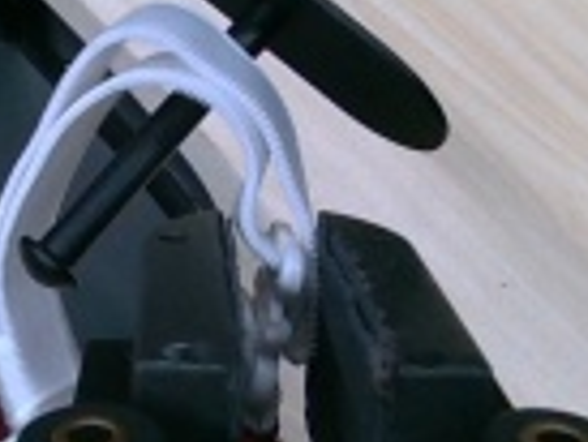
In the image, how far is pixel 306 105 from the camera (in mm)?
302

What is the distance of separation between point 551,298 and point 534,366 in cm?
2.2

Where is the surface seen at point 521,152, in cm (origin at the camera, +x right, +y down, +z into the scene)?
(7.1, -2.2, 30.8)

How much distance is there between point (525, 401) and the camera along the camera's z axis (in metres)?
0.290

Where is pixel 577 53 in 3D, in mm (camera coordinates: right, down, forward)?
(91, -55, 318)

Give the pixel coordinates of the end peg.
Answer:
(113, 208)

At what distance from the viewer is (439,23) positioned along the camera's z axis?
31.4 centimetres

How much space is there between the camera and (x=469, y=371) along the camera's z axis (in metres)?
0.075

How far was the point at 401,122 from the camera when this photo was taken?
0.363ft

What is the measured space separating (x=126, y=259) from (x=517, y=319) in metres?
0.120

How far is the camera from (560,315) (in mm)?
298

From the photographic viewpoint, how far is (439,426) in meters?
0.075

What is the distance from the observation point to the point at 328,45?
0.347 ft

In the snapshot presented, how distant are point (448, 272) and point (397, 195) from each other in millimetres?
29
